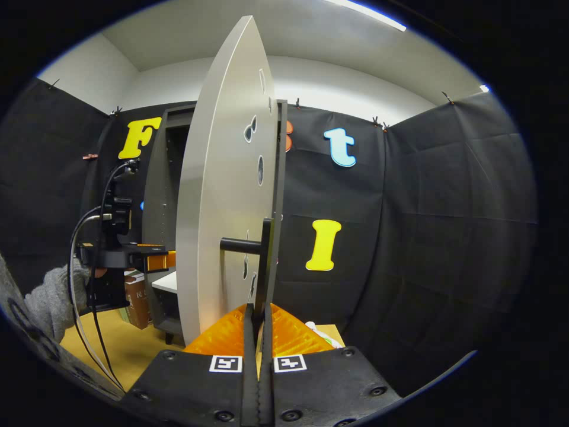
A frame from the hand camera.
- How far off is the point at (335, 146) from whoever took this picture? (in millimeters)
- I'd say 830mm.
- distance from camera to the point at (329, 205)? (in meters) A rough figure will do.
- The depth is 0.83m.
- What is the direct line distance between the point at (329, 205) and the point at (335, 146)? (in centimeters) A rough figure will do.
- It comes to 32cm.
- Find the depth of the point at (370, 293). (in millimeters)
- About 801mm.
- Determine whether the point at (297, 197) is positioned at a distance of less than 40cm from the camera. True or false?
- False.
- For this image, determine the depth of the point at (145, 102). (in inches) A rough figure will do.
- I'd say 30in.
